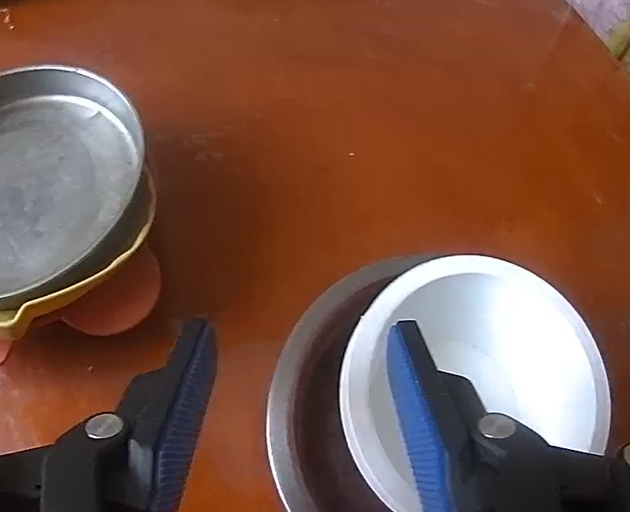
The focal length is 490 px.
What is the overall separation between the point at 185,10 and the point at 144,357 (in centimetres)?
28.0

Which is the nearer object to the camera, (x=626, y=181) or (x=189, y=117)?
(x=189, y=117)

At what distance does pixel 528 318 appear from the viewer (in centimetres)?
19.2

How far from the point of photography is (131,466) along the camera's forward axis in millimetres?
75

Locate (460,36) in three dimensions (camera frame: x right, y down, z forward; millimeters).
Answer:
(136, -200, 407)

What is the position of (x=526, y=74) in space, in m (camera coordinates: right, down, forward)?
(0.194, -0.161, 0.397)

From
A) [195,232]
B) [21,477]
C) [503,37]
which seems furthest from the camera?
[503,37]

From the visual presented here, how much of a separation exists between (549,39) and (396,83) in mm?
243

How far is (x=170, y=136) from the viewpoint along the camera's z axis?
0.908 ft

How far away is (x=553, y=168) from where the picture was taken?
0.332 m

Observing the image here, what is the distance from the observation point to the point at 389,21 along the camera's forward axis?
39.5cm

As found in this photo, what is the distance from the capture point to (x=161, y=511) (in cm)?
7.2

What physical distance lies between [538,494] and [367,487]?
0.100m

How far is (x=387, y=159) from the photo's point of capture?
0.301 metres

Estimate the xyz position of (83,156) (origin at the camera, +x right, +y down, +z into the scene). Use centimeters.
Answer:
(-11.6, -4.8, 22.2)

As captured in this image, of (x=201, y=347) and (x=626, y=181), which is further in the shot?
(x=626, y=181)

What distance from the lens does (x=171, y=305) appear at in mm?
223

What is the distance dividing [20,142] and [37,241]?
0.212ft

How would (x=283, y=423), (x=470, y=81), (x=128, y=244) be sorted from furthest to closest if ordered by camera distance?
(x=470, y=81) > (x=128, y=244) > (x=283, y=423)

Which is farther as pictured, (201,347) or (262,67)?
(262,67)

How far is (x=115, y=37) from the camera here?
317 millimetres

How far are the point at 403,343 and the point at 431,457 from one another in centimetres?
3.4

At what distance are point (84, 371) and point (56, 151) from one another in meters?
0.111
